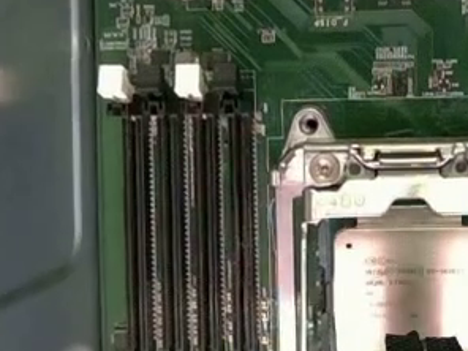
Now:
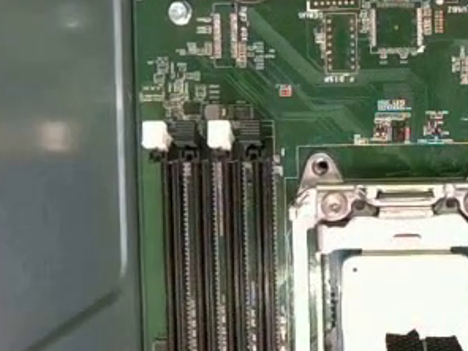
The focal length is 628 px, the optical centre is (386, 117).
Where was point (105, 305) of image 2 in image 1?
[51, 284]
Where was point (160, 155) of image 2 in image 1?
[120, 108]
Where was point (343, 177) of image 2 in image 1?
[336, 137]
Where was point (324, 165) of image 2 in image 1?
[314, 122]
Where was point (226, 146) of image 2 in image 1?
[197, 95]
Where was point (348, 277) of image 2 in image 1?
[341, 254]
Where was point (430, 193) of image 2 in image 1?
[437, 154]
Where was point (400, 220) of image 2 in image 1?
[402, 185]
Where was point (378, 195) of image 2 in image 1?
[376, 156]
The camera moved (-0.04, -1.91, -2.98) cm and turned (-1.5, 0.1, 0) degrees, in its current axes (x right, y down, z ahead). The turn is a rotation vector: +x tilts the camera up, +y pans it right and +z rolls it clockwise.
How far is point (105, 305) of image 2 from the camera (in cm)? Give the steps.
Match in image 1: (51, 284)
Lens distortion: small
With the camera's turn undone = (51, 284) rotated by (1.5, -0.1, 0) degrees = (52, 267)
Parallax in x = 52 − 105 = -53 px
Pixels from centre = 52 − 386 = -334 px
Depth = (focal length × move right − pixels from centre × move ahead) ÷ parallax = (628 × (-0.04) − (-334) × (-2.98)) ÷ (-53) = (-25.12 − 995.32) ÷ (-53) = -1020.44 ÷ (-53) = 19.3 cm
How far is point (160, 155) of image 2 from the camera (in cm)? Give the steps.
Match in image 1: (120, 108)
Lens distortion: small
With the camera's turn undone = (120, 108) rotated by (1.5, -0.1, 0) degrees = (119, 92)
Parallax in y = 92 − 155 = -63 px
Pixels from centre = 92 − 117 = -25 px
Depth = (focal length × move down − pixels from centre × move ahead) ÷ parallax = (628 × (-1.91) − (-25) × (-2.98)) ÷ (-63) = (-1199.48 − 74.5) ÷ (-63) = -1273.98 ÷ (-63) = 20.2 cm
